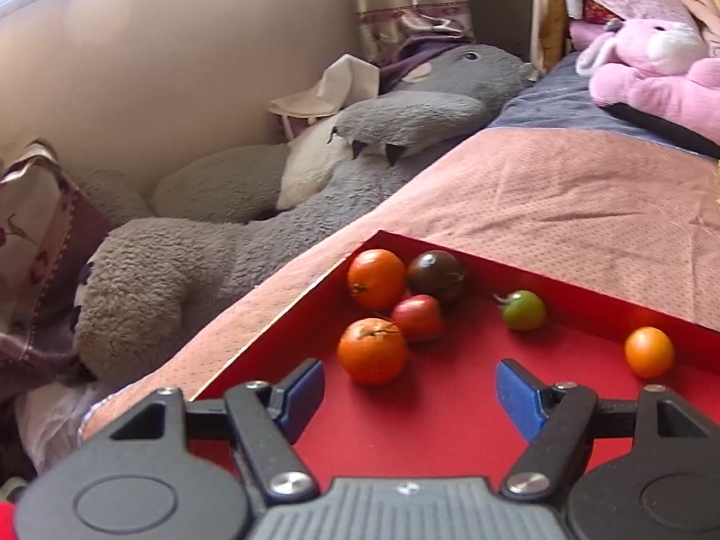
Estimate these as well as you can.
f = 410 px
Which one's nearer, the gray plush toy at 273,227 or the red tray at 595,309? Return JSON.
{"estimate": "red tray"}
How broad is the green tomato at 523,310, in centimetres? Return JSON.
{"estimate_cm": 3.0}
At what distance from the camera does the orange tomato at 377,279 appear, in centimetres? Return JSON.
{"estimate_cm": 25.9}
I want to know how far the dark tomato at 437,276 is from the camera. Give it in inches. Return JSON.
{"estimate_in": 10.2}
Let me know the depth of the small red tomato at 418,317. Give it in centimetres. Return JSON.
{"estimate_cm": 24.1}
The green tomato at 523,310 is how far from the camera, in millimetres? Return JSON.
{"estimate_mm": 248}
